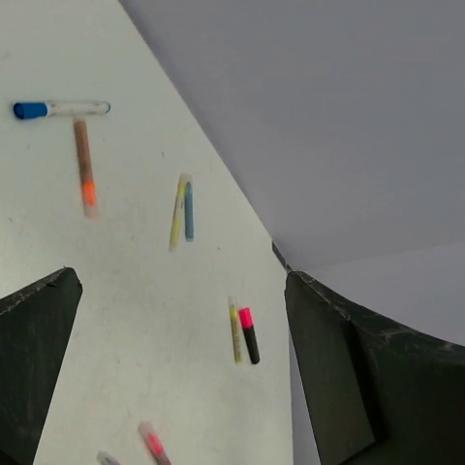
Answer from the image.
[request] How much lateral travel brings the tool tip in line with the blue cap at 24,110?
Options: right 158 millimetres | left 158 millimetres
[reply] left 158 millimetres
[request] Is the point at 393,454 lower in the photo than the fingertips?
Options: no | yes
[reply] yes
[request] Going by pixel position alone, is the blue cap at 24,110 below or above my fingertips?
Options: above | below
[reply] above
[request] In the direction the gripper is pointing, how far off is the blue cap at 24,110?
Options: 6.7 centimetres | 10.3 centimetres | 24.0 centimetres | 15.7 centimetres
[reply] 24.0 centimetres
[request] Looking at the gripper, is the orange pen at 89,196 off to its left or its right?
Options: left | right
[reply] left
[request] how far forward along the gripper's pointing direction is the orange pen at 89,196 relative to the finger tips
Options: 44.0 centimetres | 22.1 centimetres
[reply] 22.1 centimetres
